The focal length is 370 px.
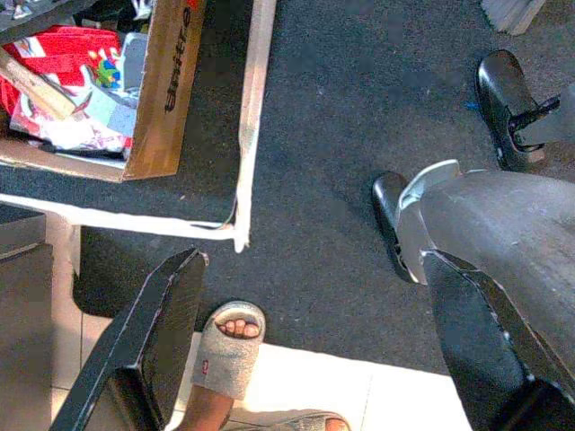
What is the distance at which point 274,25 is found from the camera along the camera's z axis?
0.594m

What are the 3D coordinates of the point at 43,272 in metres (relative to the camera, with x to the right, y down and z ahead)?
(-0.447, 0.113, 0.656)

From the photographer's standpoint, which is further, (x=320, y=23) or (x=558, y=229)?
(x=320, y=23)

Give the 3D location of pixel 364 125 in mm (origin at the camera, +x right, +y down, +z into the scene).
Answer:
(123, -143, 612)

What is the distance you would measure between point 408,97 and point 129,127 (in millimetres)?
443

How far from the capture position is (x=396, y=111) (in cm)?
60.6

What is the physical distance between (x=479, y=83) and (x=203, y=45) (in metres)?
0.450

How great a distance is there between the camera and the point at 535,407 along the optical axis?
0.066m

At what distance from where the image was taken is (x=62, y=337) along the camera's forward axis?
0.719 metres

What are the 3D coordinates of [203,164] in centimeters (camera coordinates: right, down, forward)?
(-15.0, -7.9, 63.2)

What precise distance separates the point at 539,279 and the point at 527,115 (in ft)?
1.713

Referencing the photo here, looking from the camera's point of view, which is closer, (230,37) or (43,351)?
(230,37)

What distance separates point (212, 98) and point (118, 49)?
154mm

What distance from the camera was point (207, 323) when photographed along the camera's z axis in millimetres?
668

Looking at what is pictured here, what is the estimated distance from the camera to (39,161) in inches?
19.29

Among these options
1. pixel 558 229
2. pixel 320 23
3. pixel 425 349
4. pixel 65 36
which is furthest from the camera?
pixel 425 349

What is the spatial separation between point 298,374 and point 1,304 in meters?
0.514

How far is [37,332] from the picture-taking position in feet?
2.183

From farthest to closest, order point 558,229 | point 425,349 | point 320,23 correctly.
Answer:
point 425,349, point 320,23, point 558,229

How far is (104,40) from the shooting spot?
51.0 centimetres

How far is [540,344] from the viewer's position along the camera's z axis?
0.069 metres

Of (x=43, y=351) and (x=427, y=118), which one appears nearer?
(x=427, y=118)

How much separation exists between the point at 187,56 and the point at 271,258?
0.358 m
